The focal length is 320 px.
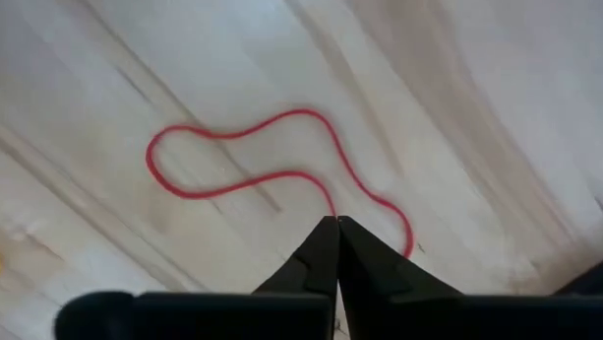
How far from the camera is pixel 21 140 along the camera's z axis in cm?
13.9

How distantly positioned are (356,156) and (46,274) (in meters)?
0.16

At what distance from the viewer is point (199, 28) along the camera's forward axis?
0.425ft

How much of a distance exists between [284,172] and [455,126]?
0.08 meters

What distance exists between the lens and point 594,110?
5.76 inches

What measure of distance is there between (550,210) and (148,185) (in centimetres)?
19.9

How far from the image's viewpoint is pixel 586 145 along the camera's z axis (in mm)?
151

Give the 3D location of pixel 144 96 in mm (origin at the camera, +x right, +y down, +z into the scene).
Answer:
(-67, -31, 136)

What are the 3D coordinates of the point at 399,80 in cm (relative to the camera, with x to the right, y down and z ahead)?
(4.3, -3.9, 13.9)

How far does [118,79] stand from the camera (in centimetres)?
13.4

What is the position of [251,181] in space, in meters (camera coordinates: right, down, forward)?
(-0.023, 0.006, 0.149)

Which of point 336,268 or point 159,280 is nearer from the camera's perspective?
point 336,268

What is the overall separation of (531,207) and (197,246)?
0.17 metres

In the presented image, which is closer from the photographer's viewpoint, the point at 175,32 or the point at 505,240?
the point at 175,32

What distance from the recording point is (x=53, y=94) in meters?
0.13

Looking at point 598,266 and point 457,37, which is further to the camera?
point 598,266

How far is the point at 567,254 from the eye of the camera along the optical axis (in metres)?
0.17

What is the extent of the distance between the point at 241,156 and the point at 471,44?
0.11 metres

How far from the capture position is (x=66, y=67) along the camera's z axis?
0.431 feet

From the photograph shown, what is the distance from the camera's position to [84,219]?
15.0 centimetres

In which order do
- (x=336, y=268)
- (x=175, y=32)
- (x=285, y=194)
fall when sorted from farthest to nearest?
(x=285, y=194)
(x=175, y=32)
(x=336, y=268)

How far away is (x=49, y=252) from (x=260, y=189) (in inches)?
4.20

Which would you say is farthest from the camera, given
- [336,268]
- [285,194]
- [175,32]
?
[285,194]
